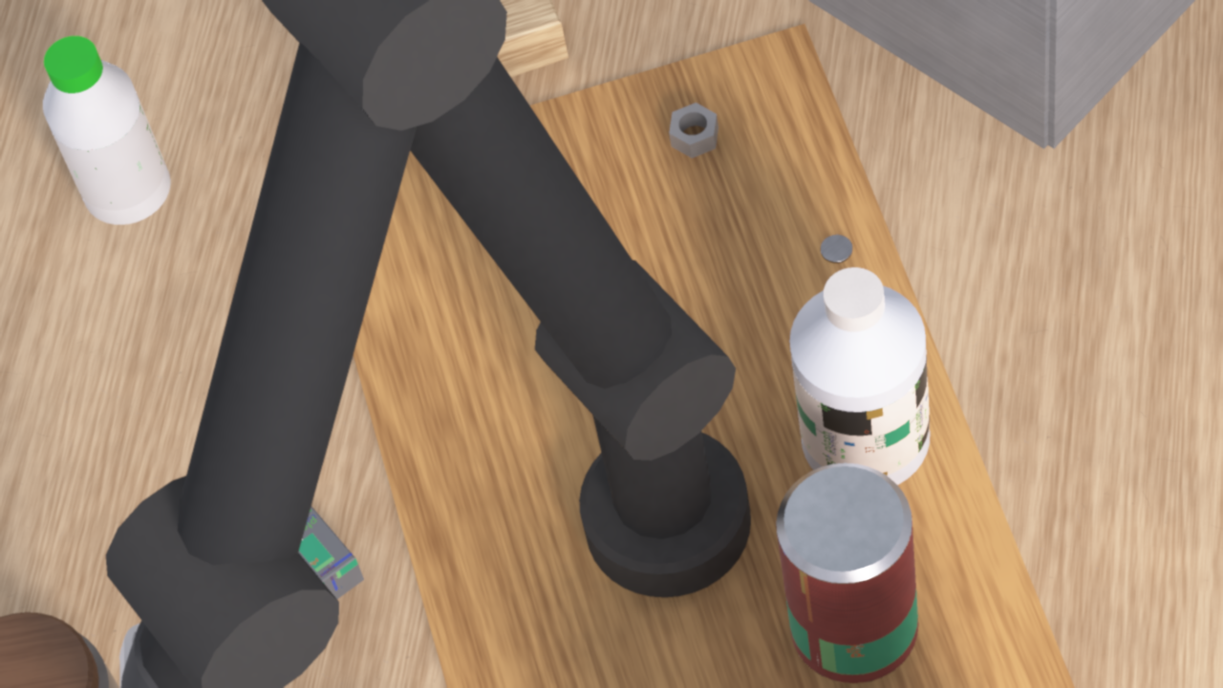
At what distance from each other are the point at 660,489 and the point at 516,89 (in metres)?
0.35

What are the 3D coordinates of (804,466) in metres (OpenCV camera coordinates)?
(0.103, 0.066, 1.659)

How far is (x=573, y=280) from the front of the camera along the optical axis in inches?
53.76

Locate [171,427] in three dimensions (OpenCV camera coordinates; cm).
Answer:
(-24.4, 4.6, 171.9)

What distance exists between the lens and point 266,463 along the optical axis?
1228mm

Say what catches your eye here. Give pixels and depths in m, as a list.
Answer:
- bottle [103,134]: 1.722 m
- nut [690,119]: 1.778 m

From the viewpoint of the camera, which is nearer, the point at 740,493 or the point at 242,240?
the point at 740,493

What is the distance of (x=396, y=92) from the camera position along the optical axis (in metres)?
1.17

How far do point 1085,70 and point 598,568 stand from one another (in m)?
0.39

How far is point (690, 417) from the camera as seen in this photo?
1498 millimetres

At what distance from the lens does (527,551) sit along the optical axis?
1651 millimetres

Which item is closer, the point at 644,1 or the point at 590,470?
the point at 590,470

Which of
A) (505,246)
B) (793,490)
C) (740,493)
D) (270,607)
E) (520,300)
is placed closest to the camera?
(270,607)

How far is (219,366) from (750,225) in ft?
1.87

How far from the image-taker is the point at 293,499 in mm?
1241

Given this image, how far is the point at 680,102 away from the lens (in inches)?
70.60

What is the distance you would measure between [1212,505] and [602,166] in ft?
1.32

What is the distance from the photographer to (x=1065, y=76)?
1.70 m
